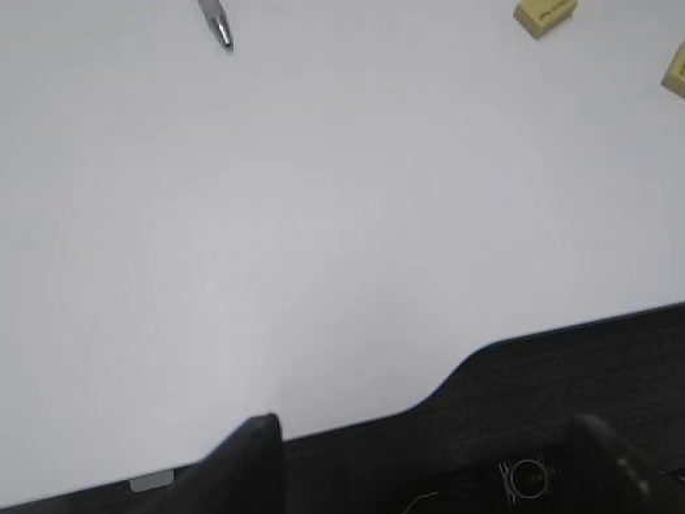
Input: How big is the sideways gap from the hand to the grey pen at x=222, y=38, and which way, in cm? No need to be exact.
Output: left 10
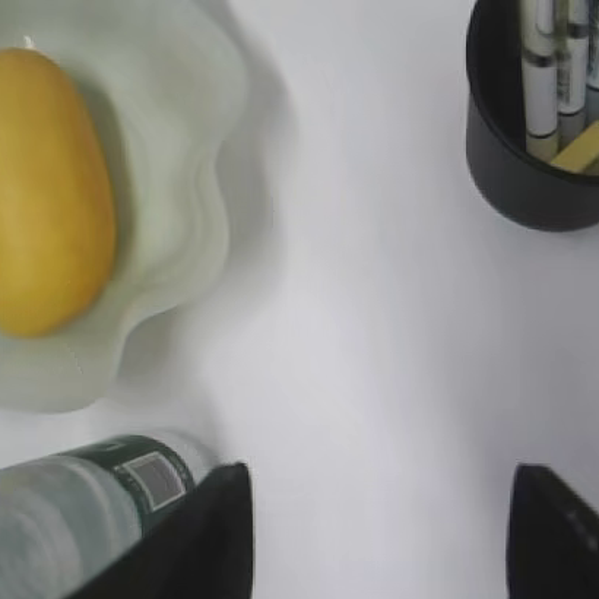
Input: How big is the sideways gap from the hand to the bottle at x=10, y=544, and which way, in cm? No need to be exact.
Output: left 10
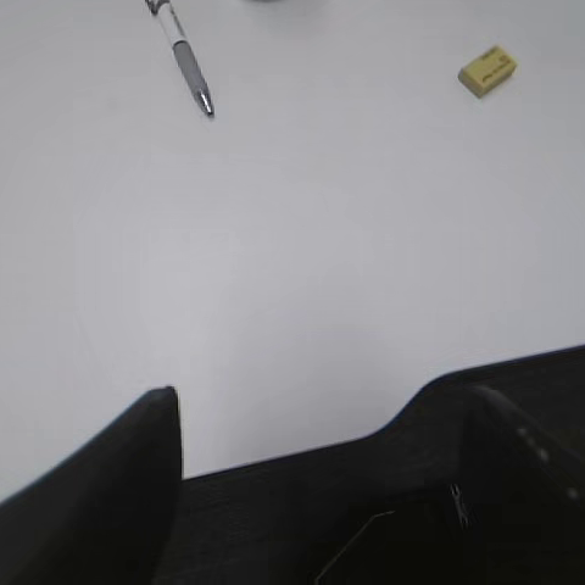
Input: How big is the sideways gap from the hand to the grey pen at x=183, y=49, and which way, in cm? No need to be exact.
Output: left 8
